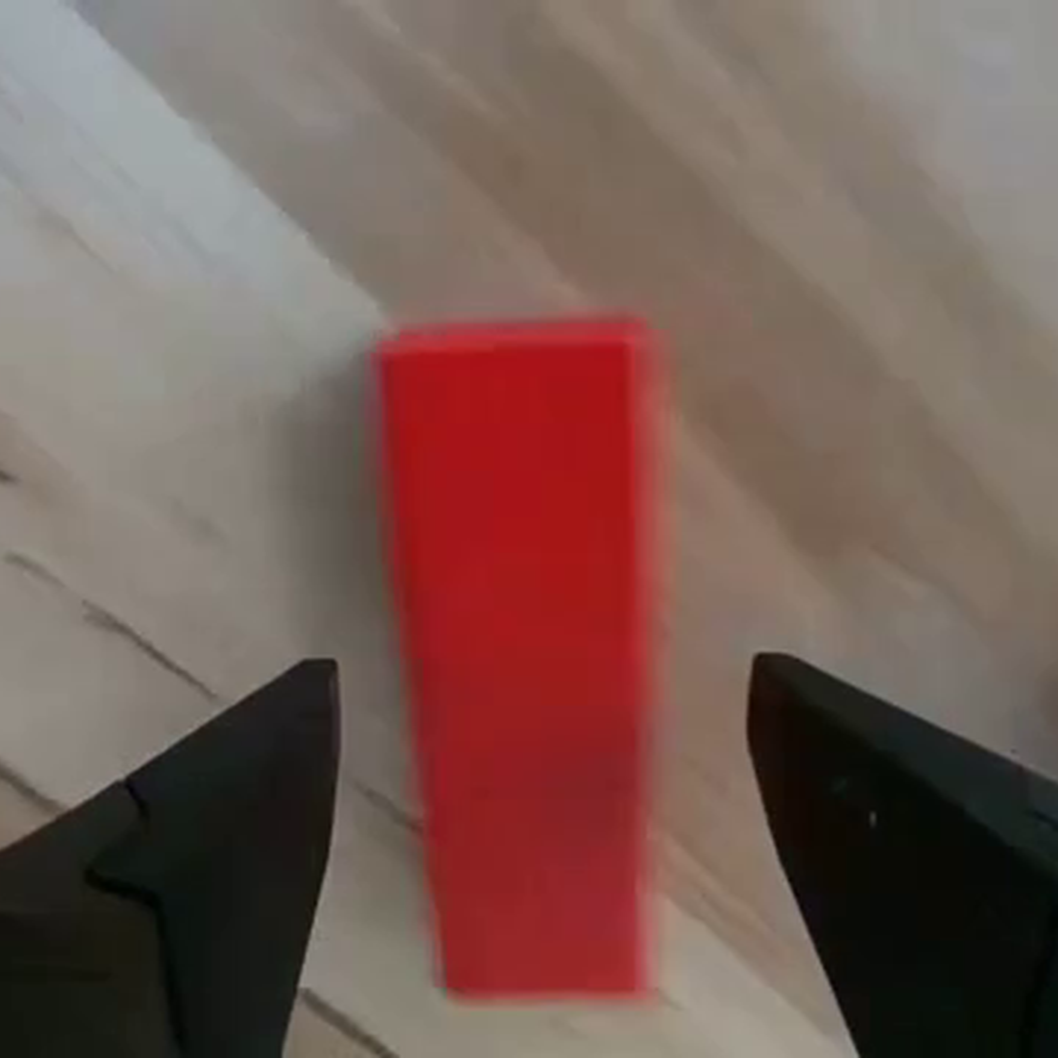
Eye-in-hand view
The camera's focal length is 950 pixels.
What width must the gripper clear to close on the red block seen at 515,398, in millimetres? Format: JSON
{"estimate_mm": 28}
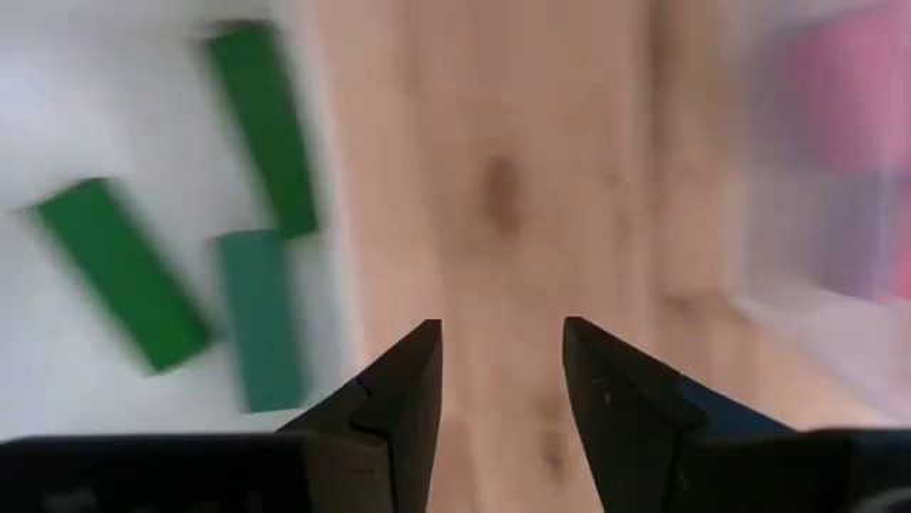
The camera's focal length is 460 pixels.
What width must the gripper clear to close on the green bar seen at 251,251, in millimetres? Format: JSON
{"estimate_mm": 24}
